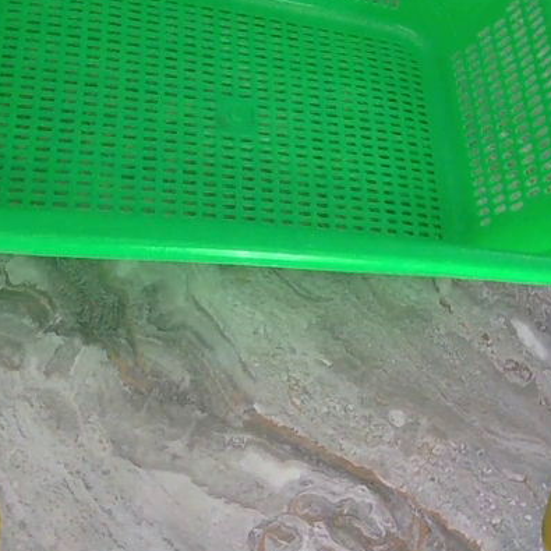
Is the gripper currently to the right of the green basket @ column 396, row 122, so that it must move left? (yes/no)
No
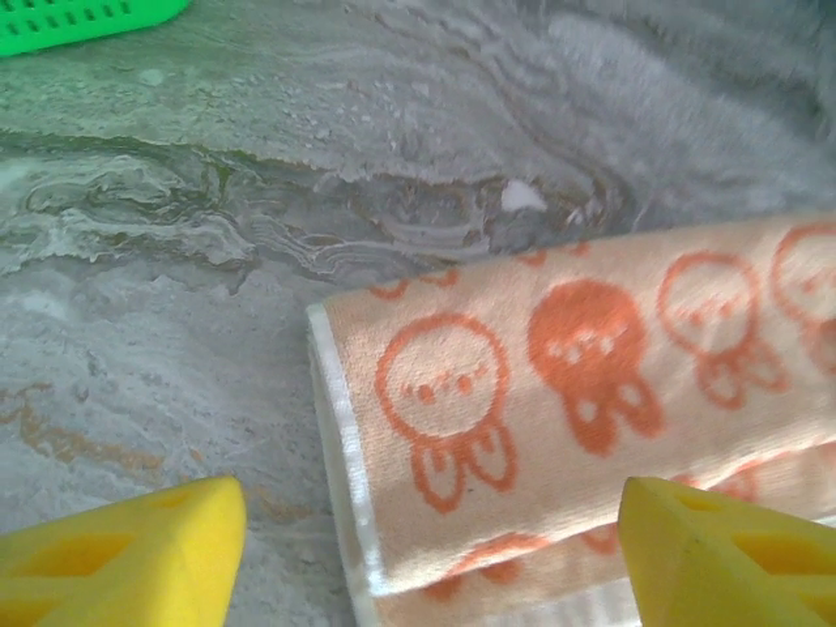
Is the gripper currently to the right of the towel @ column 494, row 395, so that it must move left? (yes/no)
No
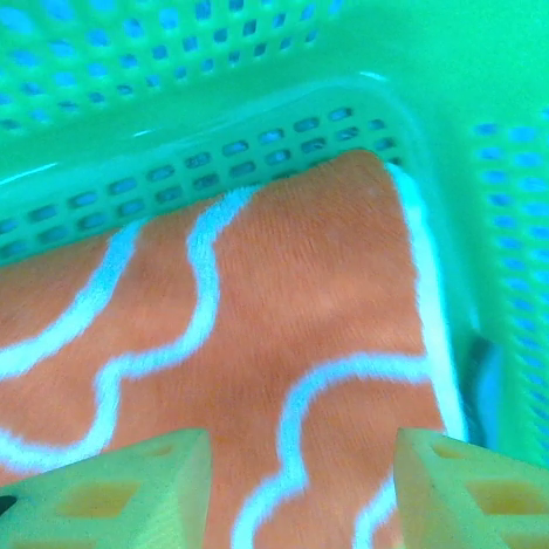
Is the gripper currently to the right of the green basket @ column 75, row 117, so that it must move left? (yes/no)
Yes
